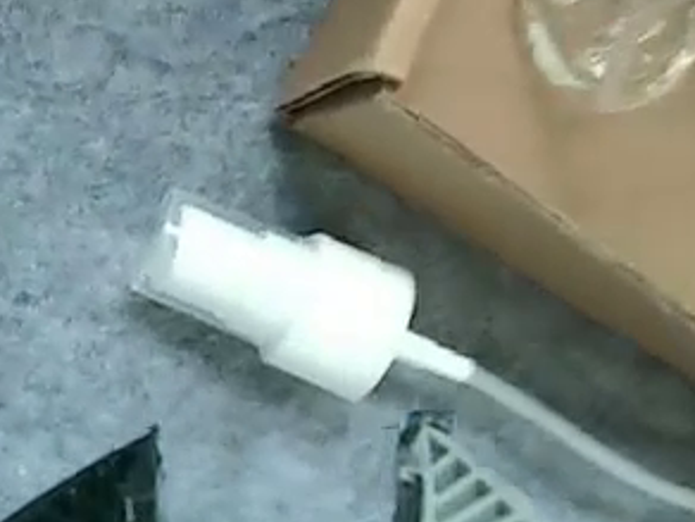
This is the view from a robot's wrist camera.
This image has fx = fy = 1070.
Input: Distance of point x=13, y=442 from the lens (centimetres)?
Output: Approximately 16.9 cm.
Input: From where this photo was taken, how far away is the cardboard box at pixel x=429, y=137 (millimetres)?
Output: Approximately 154 mm.
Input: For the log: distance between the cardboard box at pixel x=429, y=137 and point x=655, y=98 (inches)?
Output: Approximately 2.9 in.
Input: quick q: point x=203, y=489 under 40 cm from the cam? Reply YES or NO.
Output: YES.
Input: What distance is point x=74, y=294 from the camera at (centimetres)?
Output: Approximately 17.2 cm.
